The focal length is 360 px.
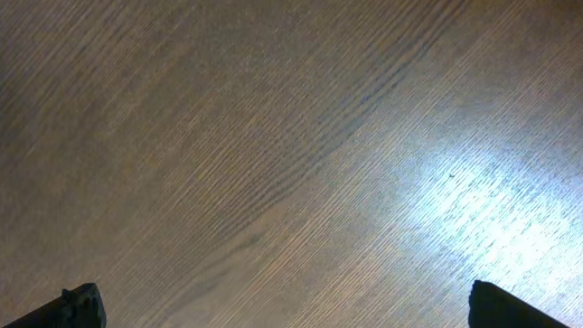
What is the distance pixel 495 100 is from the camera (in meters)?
0.291

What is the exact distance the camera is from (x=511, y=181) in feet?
0.986

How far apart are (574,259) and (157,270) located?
349 mm

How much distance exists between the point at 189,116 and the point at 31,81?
11.3cm

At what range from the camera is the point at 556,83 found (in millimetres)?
295

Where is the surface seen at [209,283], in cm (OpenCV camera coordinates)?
(-6.5, 9.4, 28.1)

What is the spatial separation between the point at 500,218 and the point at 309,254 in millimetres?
161

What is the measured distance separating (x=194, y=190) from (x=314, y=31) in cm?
14.8

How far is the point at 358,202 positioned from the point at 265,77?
11.9 cm

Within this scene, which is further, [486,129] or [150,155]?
[486,129]

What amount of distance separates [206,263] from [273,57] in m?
0.165

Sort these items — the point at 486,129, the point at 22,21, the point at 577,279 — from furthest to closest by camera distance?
the point at 577,279, the point at 486,129, the point at 22,21

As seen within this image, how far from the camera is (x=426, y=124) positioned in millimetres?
286

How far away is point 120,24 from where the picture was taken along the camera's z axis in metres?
0.252

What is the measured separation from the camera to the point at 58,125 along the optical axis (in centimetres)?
25.5

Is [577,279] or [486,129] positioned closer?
[486,129]

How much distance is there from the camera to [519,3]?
0.283 m

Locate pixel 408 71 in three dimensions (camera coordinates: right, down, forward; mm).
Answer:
(89, -70, 280)

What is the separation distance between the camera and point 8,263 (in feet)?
0.858

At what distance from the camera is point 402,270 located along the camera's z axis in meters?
0.299

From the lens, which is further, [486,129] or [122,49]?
[486,129]

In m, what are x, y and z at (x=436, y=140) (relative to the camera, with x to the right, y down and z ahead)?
(0.114, -0.018, 0.289)

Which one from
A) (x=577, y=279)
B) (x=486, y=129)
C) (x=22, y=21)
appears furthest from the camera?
(x=577, y=279)
